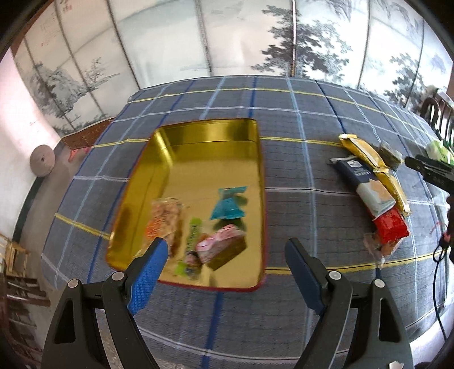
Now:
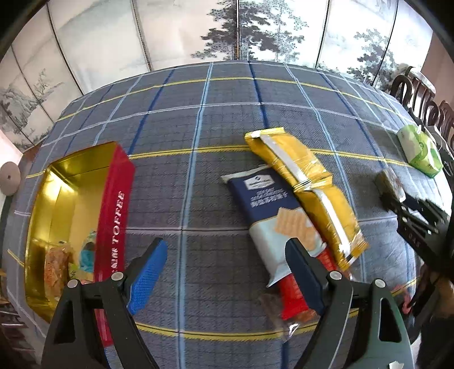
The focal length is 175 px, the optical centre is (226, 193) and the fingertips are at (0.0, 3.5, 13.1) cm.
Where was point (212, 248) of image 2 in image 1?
[331, 203]
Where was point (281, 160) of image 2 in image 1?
[364, 153]
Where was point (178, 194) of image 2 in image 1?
[300, 167]
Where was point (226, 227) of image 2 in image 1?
[337, 191]
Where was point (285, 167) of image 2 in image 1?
[367, 157]
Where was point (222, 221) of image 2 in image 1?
[334, 187]
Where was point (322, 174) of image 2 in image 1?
[385, 166]
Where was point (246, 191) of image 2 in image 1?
[350, 167]
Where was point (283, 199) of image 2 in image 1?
[369, 174]
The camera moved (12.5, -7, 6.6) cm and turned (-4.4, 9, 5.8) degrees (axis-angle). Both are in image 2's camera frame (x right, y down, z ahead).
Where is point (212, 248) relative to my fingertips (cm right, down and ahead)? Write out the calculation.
Match in image 1: (331, 203)
Lens distortion: too large to triangulate
Estimated depth: about 16.7 cm
Right of the camera: about -1.4 cm
Down from the camera: about 5.4 cm
Offset = (right, down, depth) - fingertips = (-1.4, 5.4, 16.7) - (0.0, 3.5, 13.1) = (-1.4, 1.9, 3.6) cm
If I closed now, would that point be between the fingertips? no
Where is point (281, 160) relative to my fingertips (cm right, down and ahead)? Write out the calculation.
Match in image 1: (364, 153)
Lens distortion: too large to triangulate
Estimated depth: about 17.8 cm
Right of the camera: about 5.9 cm
Down from the camera: about -3.5 cm
Offset = (right, down, depth) - fingertips = (5.9, -3.5, 17.8) - (0.0, 3.5, 13.1) = (5.9, -7.0, 4.7) cm
If I closed now, would that point be between the fingertips? no
